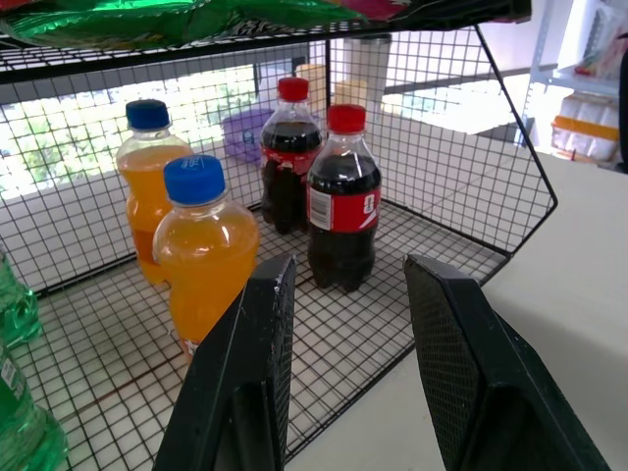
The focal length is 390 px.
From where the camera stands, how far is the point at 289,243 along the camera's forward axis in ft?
1.314

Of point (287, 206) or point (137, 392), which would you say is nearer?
point (137, 392)

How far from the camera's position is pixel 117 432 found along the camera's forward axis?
0.235 meters

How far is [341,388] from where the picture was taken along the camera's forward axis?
0.853 feet

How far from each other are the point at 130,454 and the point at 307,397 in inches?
4.30

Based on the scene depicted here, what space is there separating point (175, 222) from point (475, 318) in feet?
0.570

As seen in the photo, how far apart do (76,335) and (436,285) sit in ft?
1.027

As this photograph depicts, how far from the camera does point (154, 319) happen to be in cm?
31.4

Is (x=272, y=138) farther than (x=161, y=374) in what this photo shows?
Yes

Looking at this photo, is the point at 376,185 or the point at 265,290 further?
the point at 376,185

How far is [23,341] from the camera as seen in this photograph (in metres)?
0.288

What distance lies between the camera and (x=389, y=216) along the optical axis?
44.3cm

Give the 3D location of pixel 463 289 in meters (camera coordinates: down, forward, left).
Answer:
(0.010, 0.075, -0.029)

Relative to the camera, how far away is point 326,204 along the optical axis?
29.8cm

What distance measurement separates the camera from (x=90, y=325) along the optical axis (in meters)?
0.309

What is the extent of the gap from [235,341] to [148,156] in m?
0.263

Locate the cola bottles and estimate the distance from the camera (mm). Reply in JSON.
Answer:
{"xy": [341, 201], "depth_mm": 294}

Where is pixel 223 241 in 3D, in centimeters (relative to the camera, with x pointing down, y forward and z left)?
(0.3, 21.0, 4.9)
